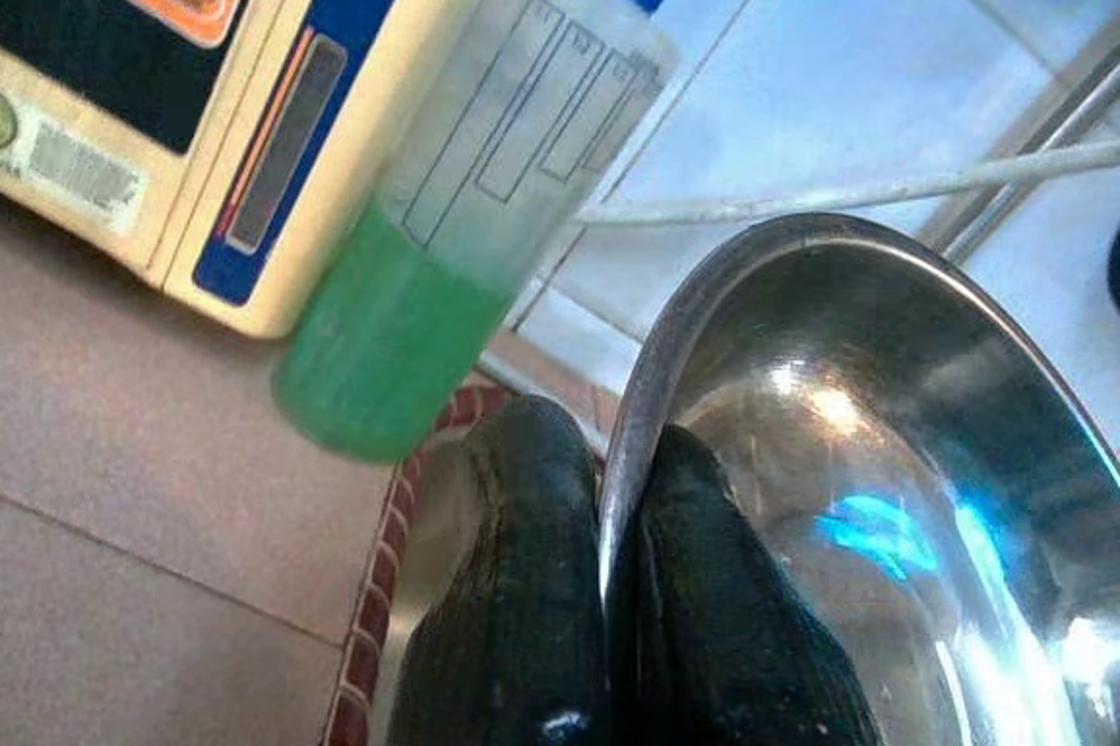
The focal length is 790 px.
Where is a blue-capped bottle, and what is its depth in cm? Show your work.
Position in the image: (436, 245)
Edge pixels: (388, 165), (544, 255)
Apparent size = √((544 − 388)² + (255 − 165)²) = 180 px
True size ≈ 5.5 cm
Distance from the camera = focal length × true size / apparent size = 790 × 5.5 / 180 = 24.1 cm
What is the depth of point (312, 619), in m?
0.218
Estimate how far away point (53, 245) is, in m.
0.264
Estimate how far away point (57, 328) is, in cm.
23.9
